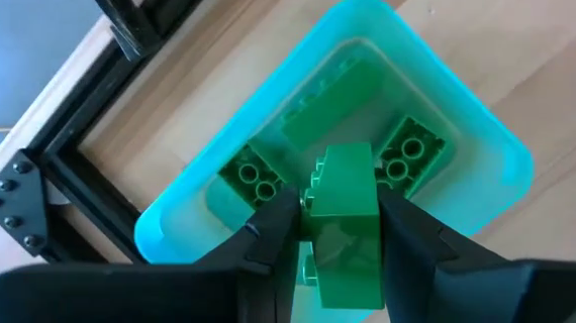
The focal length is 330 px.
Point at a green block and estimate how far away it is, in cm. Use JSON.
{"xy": [341, 187], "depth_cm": 10.0}
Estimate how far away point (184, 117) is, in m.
0.24
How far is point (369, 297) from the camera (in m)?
0.09
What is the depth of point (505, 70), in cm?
20.9
